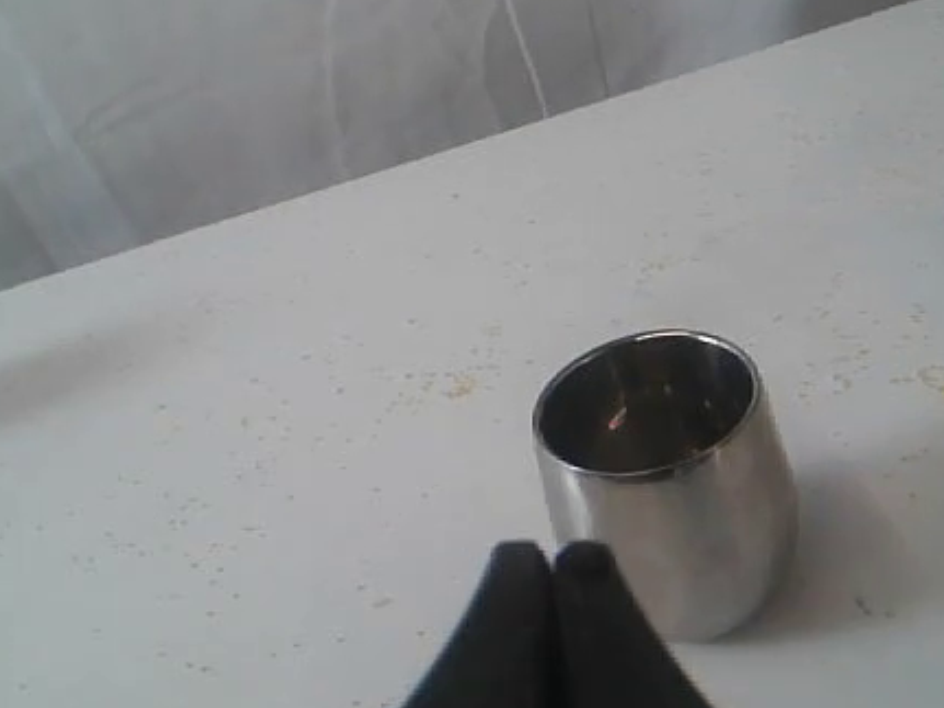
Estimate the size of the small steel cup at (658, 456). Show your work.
Real size ~ 9.4 cm
Edge pixels: (621, 337), (715, 638)
Apparent size = sqrt((715 - 621)**2 + (638 - 337)**2) = 315 px
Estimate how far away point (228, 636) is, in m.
0.384
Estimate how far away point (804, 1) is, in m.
0.784
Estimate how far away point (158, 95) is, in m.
0.764
